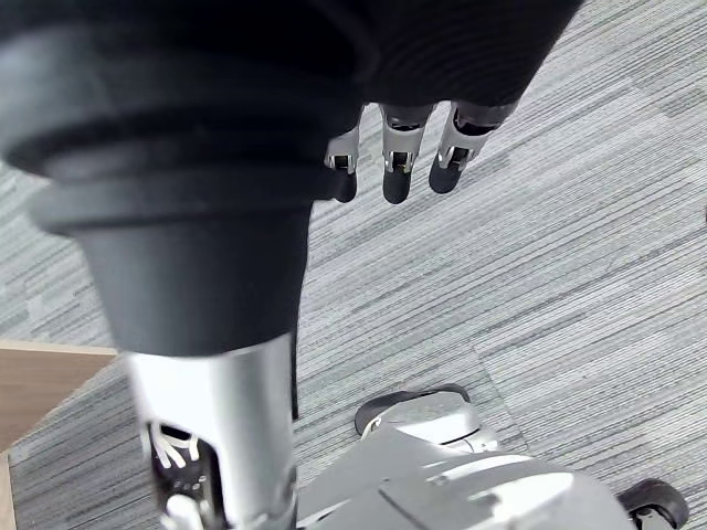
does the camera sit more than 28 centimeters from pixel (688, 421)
yes
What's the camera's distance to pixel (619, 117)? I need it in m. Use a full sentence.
Pixel (619, 117) is at a depth of 0.585 meters.
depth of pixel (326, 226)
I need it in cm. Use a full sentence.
The range from the camera to pixel (326, 226) is 71.0 centimeters.
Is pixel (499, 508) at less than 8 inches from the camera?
yes
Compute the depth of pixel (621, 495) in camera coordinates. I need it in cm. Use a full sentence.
Pixel (621, 495) sits 47.6 centimeters from the camera.
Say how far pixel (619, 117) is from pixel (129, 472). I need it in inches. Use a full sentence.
The Euclidean distance from pixel (619, 117) to pixel (129, 472) measures 47.0 inches.
